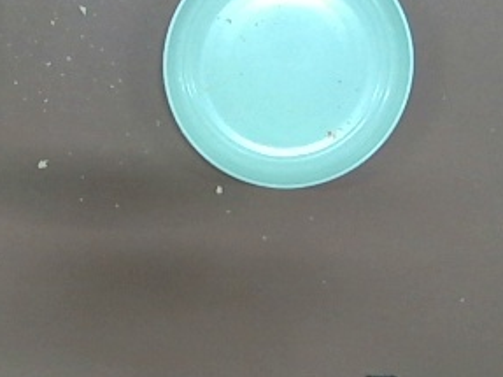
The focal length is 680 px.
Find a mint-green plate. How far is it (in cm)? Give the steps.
Position in the image: (286, 46)
Edges: (163, 63), (412, 63)
Size in the image = 412 − 163 = 249 px
Real size ≈ 20.0 cm
Depth = focal length × real size / size in the image = 680 × 20.0 / 249 = 54.6 cm
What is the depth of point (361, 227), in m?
0.587
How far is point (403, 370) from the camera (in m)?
0.609
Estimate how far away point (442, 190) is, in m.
0.581
